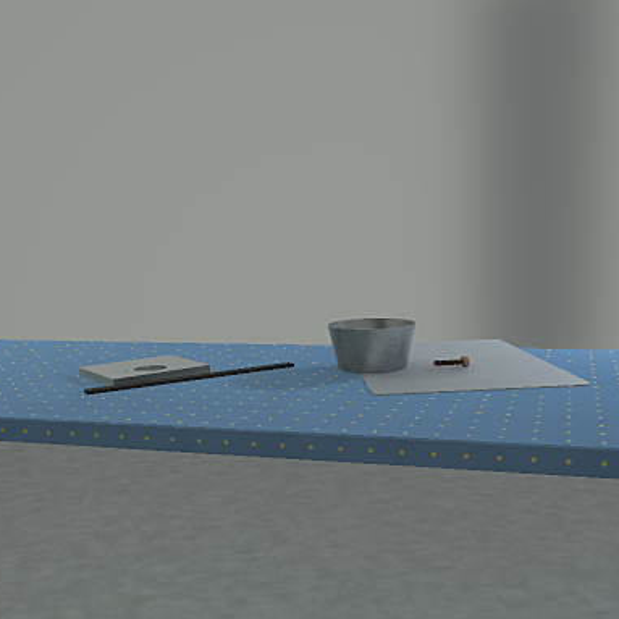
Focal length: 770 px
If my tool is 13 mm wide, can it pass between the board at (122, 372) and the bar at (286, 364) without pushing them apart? No
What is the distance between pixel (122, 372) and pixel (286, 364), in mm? 230 mm
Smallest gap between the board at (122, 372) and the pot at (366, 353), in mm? 176 mm
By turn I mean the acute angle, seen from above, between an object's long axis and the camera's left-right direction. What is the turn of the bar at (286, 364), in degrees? 30 degrees
